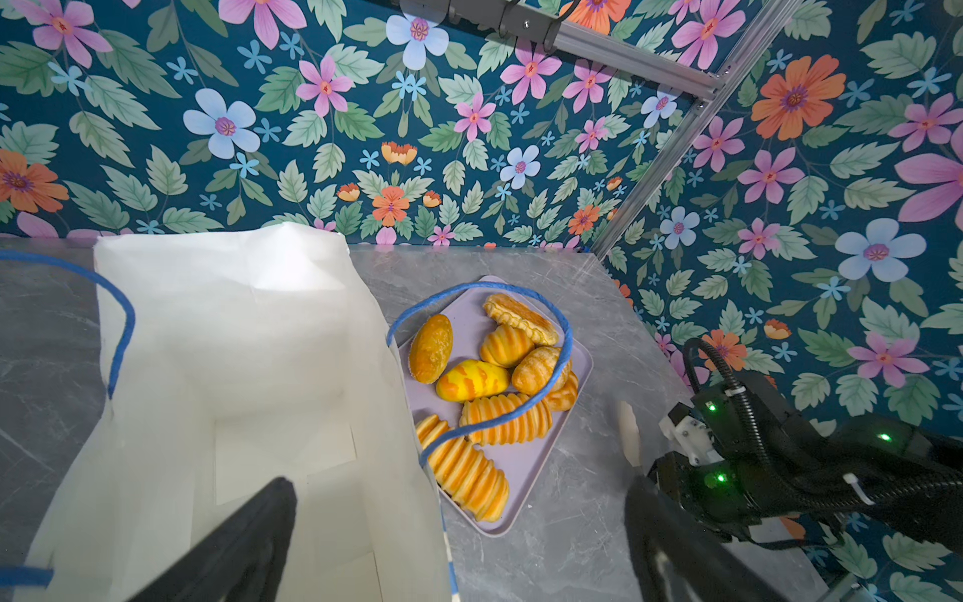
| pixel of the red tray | not in frame |
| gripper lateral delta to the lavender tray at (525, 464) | 9.5 cm to the right |
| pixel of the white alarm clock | not in the image |
